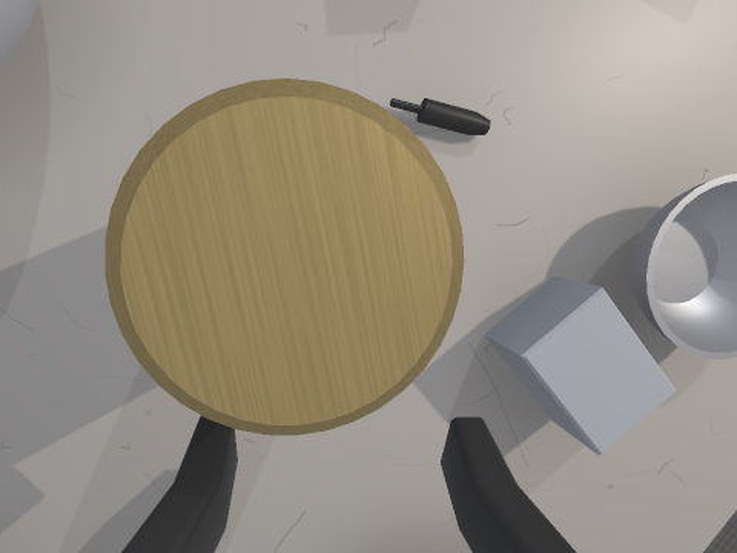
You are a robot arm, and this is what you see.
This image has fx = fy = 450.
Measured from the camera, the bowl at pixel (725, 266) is 0.237 meters away.
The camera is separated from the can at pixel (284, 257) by 0.077 meters.
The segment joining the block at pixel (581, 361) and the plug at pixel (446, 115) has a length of 0.116 meters.
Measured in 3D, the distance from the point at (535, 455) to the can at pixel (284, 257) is 0.210 meters.
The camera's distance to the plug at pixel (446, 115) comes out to 0.194 meters.
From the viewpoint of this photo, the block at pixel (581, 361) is 0.195 meters away.
